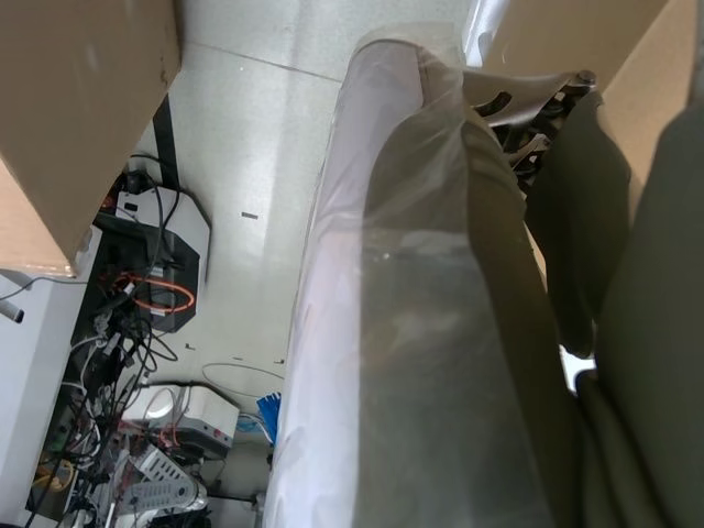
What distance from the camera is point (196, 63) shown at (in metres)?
0.71

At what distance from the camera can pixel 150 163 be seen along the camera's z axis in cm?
91.4

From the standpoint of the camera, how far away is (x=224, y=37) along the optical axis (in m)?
0.67

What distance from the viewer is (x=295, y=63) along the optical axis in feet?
2.26

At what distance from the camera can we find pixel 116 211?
33.31 inches

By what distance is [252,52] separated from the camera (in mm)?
685

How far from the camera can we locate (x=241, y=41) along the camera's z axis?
673mm
